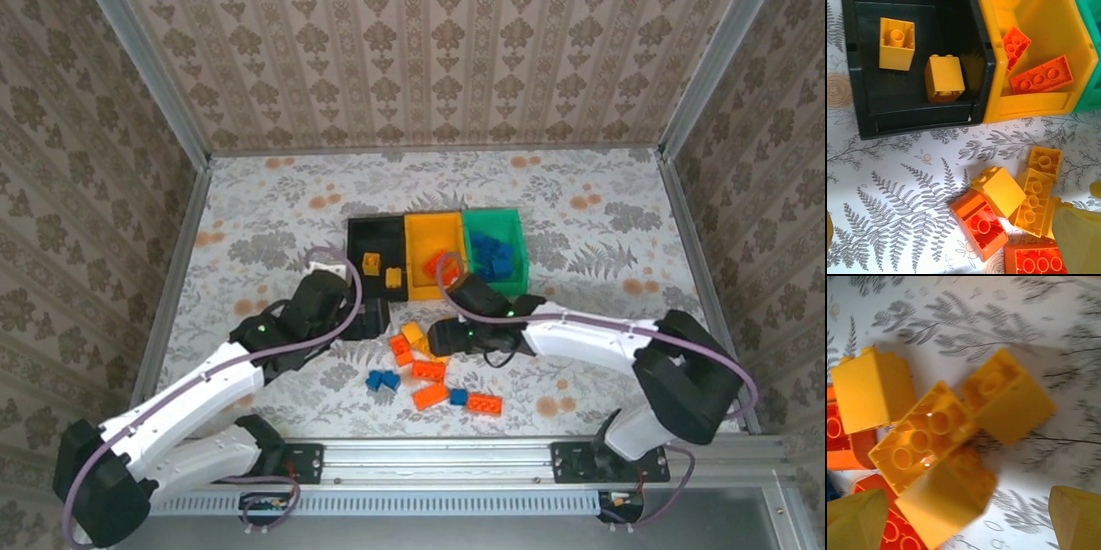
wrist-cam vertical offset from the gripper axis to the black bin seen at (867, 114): 10 mm up
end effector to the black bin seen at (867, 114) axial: 100 mm
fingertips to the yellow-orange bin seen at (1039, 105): 197 mm
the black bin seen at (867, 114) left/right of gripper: left
